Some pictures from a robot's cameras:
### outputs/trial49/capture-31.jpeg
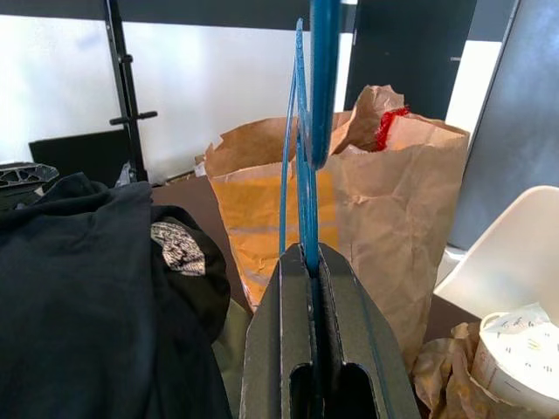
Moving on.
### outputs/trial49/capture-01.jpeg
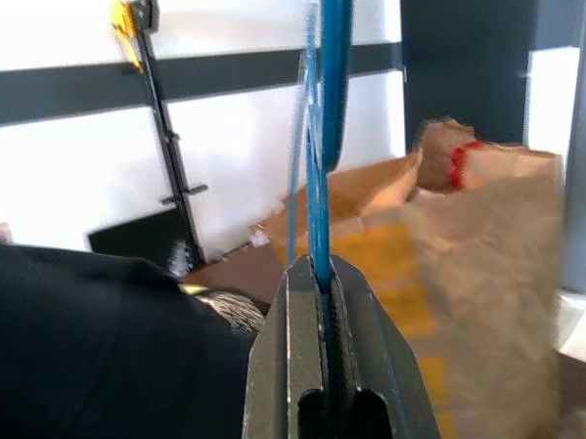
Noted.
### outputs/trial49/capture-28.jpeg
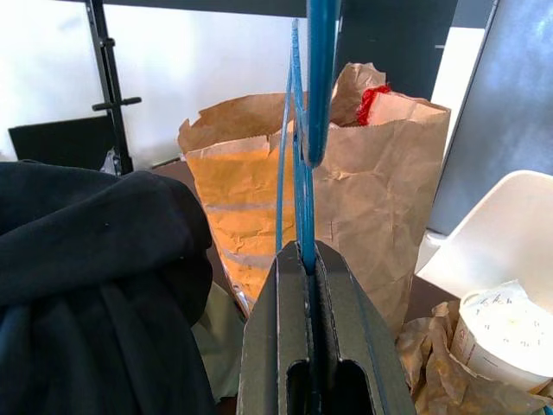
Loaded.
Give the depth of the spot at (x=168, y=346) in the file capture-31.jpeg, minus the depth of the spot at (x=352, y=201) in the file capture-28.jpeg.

5.3 centimeters

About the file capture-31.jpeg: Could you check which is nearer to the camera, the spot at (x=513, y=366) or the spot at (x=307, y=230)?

the spot at (x=307, y=230)

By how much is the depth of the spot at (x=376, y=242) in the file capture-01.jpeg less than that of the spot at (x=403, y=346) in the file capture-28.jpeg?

9.6 centimeters

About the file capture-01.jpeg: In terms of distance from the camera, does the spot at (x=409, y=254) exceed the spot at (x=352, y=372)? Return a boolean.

true

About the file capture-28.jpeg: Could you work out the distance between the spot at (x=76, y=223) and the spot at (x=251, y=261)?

15.2 centimeters

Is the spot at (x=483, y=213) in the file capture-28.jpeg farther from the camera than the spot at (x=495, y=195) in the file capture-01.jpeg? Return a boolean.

true

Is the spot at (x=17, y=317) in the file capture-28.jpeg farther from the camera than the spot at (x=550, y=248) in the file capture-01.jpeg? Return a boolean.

false

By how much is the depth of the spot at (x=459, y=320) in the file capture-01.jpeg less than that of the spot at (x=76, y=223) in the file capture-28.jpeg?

4.2 centimeters

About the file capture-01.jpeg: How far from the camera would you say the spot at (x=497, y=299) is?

24.4 centimeters

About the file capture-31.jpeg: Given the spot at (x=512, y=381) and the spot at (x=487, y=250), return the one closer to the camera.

the spot at (x=512, y=381)

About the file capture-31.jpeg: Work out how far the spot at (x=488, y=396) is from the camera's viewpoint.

27.4 centimeters

